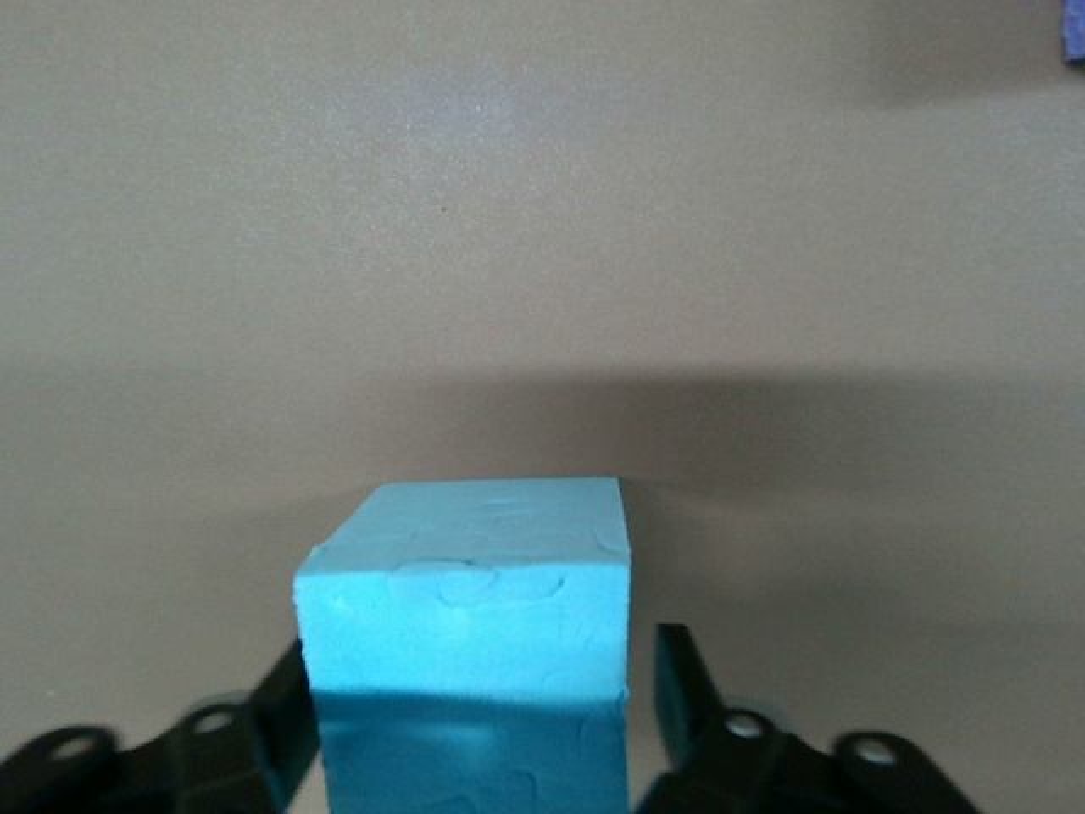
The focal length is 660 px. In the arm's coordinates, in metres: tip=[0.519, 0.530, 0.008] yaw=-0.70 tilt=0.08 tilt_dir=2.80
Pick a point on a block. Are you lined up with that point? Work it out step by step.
Block: at (465, 663)
Going straight down, the gripper lands at: (503, 648)
Offset right in the image ~ -0.001 m
Offset up in the image ~ 0.017 m (measured parallel to the ground, though from here the point appears below the landing spot)
Image right, in the arm's axes = (cos(yaw), sin(yaw)) = (cos(-0.70), sin(-0.70)) = (0.765, -0.644)
Image up, in the arm's axes = (-sin(yaw), cos(yaw)) = (0.644, 0.765)
Move = offset right * image right + offset up * image up = -0.001 * (0.765, -0.644) + 0.017 * (0.644, 0.765) = (0.010, 0.014) m
Target = tip + move = (0.519, 0.530) + (0.010, 0.014) = (0.529, 0.544) m
Length of the move = sqrt(0.010**2 + 0.014**2) = 0.017 m
Lined up (within 0.02 m)? 0.017 < 0.02, so yes
